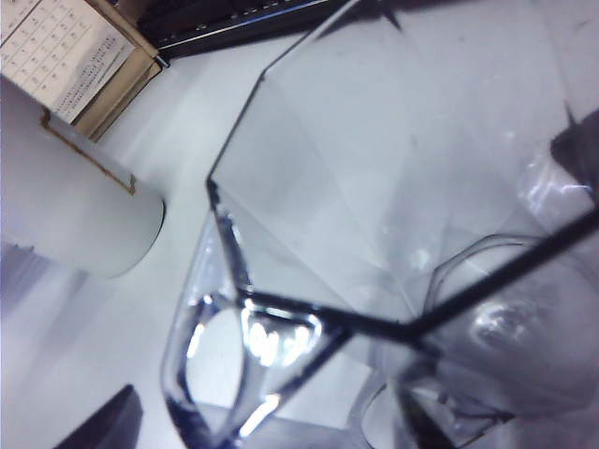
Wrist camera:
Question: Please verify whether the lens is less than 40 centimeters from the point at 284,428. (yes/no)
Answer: Yes.

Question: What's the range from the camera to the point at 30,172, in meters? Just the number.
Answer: 0.226

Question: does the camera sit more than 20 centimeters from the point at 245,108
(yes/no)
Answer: Yes.

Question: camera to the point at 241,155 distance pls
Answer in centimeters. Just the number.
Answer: 28.2

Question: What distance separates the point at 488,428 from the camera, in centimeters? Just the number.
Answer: 12.8

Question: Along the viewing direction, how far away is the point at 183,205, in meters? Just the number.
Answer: 0.289

